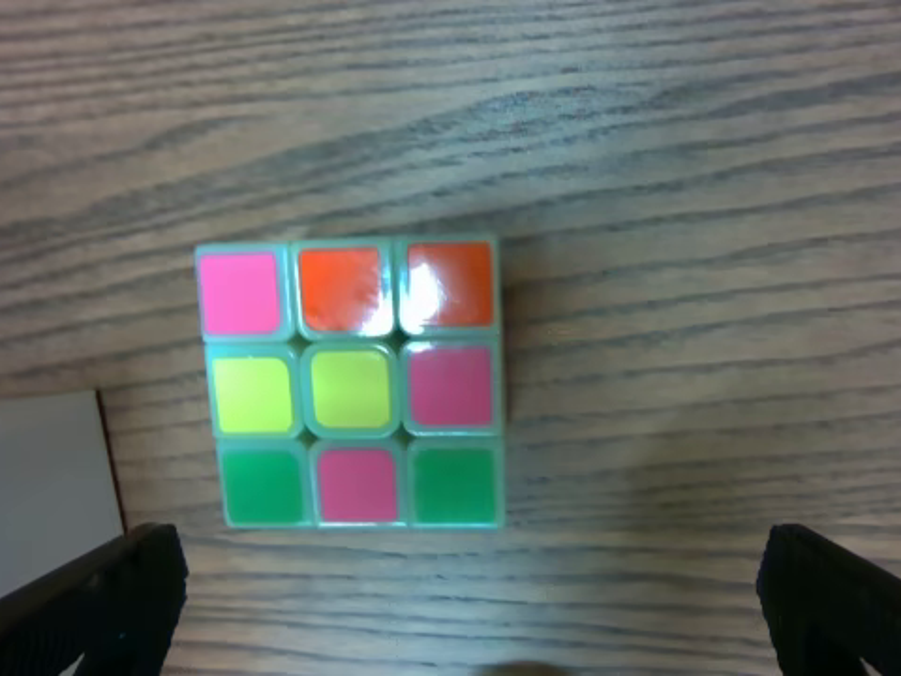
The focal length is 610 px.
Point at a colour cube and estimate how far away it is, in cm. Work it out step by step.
Position in the image: (351, 322)
Edges: (209, 390), (502, 380)
Span in pixels = √((502 - 209)² + (390 - 380)²) = 293 px
Actual span ≈ 5.4 cm
Depth = focal length · actual span / span in pixels = 610 · 5.4 / 293 = 11.2 cm
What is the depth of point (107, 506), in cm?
17.7
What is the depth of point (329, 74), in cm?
15.6
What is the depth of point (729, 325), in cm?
15.9
